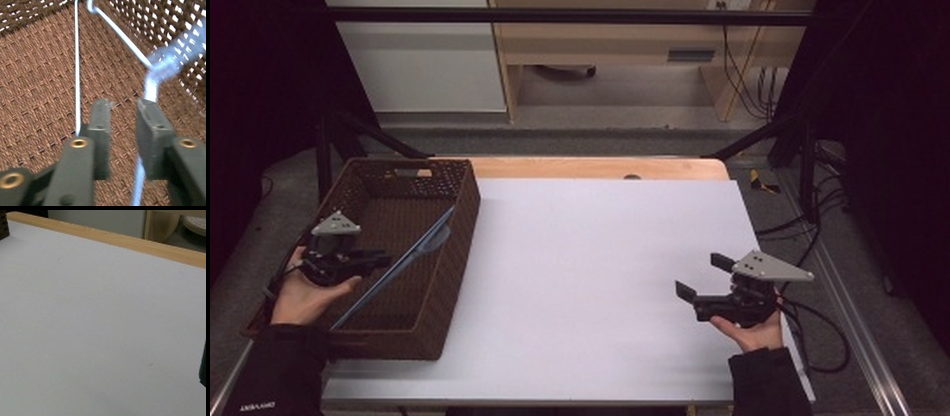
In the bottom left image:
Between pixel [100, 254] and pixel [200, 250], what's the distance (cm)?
Straight line: 147.8 centimetres.
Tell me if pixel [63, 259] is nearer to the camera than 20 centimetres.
no
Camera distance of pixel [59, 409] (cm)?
Pixel [59, 409] sits about 22.4 centimetres away.
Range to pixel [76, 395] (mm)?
236 millimetres, roughly.
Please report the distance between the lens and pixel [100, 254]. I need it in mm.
About 451 millimetres from the camera.
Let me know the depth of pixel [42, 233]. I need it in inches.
It's about 21.1 inches away.
